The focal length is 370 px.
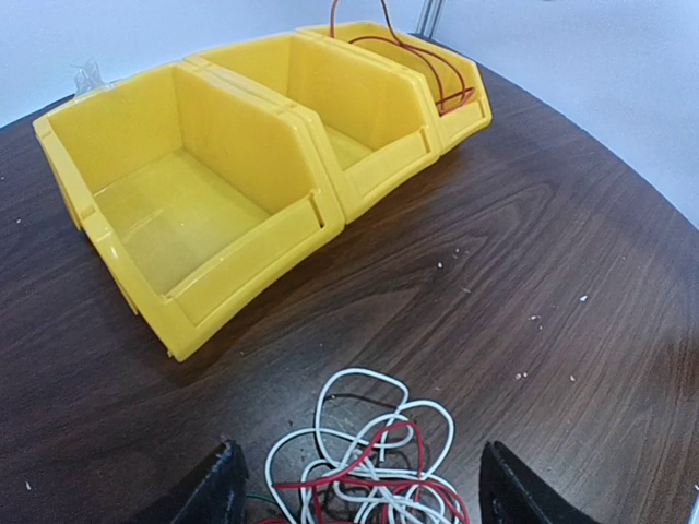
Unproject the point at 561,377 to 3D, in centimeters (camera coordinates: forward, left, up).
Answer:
(20.5, -13.0, -6.6)

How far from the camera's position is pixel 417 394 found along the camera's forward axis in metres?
0.185

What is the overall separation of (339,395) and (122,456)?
114mm

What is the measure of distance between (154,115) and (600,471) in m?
0.383

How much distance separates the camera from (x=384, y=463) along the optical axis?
0.161m

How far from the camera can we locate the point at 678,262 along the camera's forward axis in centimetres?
32.0

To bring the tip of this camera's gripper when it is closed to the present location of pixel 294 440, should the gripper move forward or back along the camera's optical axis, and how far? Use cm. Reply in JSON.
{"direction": "forward", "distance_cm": 6.8}

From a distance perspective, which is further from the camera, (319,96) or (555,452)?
(319,96)

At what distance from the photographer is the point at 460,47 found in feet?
2.031

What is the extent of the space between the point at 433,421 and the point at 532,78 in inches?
23.91

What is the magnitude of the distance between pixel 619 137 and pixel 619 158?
3.6 cm

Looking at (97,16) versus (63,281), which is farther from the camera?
(97,16)

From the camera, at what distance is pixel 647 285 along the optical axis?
28.0 centimetres

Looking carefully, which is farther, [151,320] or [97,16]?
[97,16]

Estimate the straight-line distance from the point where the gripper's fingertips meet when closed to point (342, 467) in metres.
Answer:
0.072

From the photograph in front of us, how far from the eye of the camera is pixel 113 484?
127mm

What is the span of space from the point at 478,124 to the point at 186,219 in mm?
277

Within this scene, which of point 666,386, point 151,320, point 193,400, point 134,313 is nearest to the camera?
point 151,320

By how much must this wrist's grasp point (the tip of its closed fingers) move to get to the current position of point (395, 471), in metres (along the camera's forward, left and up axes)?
(0.060, -0.016, -0.039)

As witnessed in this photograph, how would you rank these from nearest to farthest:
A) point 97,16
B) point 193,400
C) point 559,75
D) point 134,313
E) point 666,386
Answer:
point 193,400, point 134,313, point 666,386, point 97,16, point 559,75

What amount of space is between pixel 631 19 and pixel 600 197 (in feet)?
1.093

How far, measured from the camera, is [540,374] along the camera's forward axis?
0.669ft

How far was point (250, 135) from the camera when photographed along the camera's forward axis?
0.669 ft

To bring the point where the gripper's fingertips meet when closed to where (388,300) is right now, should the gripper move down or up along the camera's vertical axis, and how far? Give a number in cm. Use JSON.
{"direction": "up", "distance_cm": 3.7}

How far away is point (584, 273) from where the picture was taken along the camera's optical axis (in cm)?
27.0

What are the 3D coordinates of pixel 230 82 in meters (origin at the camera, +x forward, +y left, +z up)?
(0.203, 0.081, 0.122)

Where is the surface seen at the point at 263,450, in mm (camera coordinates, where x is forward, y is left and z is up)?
(155, 44, -83)
